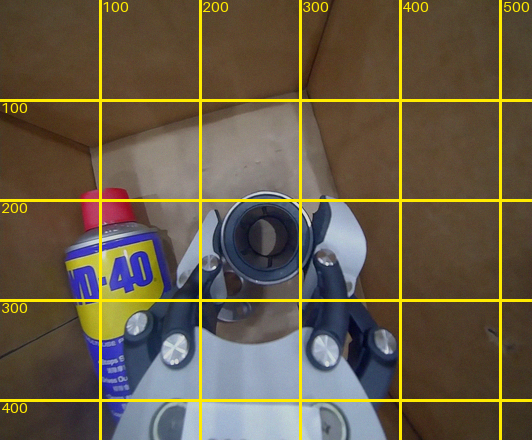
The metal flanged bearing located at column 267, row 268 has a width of 4.9 cm.
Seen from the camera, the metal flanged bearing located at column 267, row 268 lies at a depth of 10.6 cm.
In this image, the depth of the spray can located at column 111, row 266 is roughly 12.2 cm.
